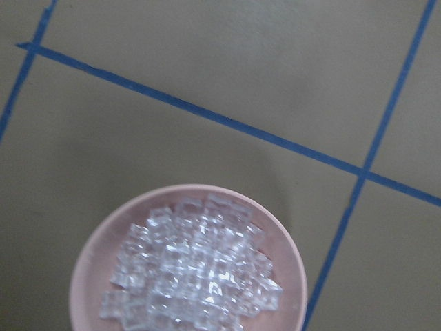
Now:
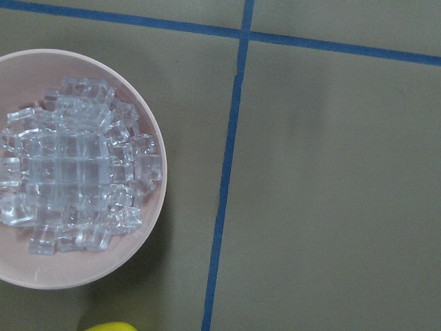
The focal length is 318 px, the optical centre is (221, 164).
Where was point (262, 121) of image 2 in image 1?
[360, 255]
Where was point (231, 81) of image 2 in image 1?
[341, 212]
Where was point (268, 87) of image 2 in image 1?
[372, 226]
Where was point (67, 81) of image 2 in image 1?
[212, 198]
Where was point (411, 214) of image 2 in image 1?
out of view
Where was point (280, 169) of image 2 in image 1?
[364, 303]
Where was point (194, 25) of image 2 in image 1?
[321, 153]
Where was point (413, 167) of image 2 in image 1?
out of view
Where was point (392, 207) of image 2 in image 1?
out of view
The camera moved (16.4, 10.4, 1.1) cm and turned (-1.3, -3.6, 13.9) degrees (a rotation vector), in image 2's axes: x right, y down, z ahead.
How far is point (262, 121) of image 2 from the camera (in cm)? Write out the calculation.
Match in image 1: (360, 255)
Lens distortion: small
Without the rotation = (360, 255) rotated by (1.3, 3.6, -13.9) degrees = (401, 211)
Shift in x = 401 - 262 = 139 px
Pixels from centre = 401 - 221 = 180 px
Depth = (focal length * move right - pixels from centre * move ahead) / shift = (318 * 16.4 - 180 * 1.1) / 139 = (5215.2 - 198) / 139 = 5017.2 / 139 = 36.1 cm
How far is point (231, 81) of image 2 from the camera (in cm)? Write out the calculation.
Match in image 1: (341, 212)
Lens distortion: small
Without the rotation = (341, 212) rotated by (1.3, 3.6, -13.9) degrees = (371, 173)
Shift in x = 371 - 231 = 140 px
Pixels from centre = 371 - 221 = 150 px
Depth = (focal length * move right - pixels from centre * move ahead) / shift = (318 * 16.4 - 150 * 1.1) / 140 = (5215.2 - 165) / 140 = 5050.2 / 140 = 36.1 cm
